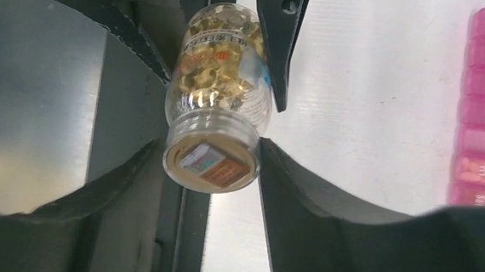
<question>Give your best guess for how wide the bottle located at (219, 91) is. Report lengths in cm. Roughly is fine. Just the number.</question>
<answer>5</answer>
